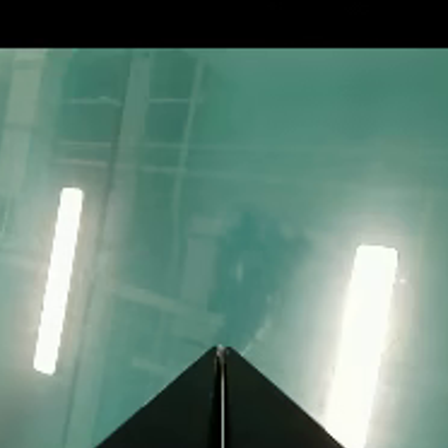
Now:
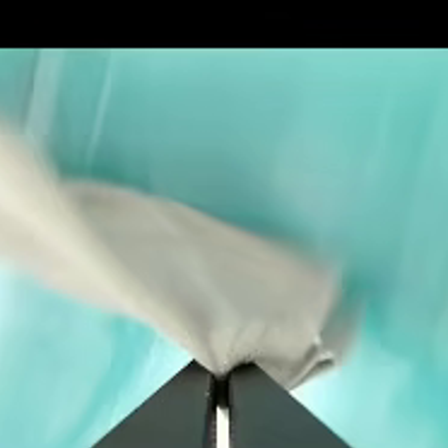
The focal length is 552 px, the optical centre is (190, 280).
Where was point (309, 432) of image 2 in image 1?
on the gripper
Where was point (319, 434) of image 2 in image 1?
on the gripper
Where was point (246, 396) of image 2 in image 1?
on the gripper
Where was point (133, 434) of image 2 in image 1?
on the gripper
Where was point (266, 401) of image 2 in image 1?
on the gripper
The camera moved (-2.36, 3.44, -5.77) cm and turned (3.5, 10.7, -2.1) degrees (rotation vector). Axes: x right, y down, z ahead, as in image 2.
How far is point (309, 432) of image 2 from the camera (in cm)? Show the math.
Match in image 1: it moves with the camera, so can't triangulate
Depth by eye ≈ 11.4 cm
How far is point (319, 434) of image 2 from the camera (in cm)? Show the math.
Match in image 1: it moves with the camera, so can't triangulate
Depth by eye ≈ 11.3 cm
